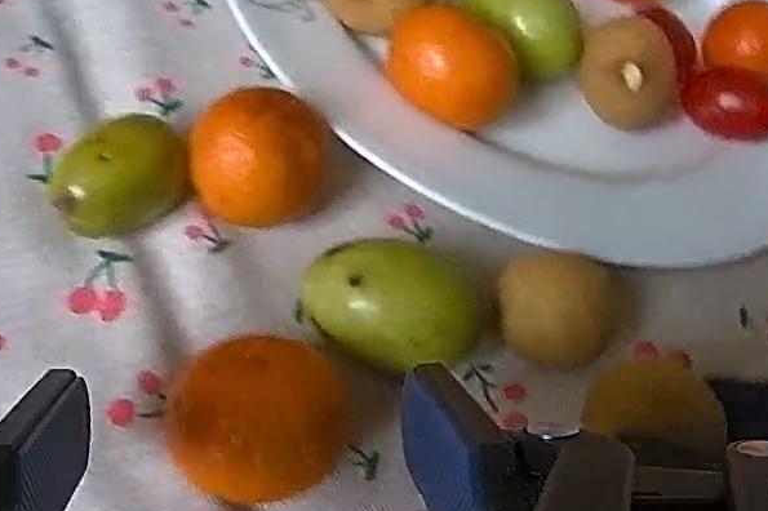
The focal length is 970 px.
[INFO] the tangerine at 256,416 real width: 3 centimetres
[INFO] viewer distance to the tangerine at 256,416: 17 centimetres
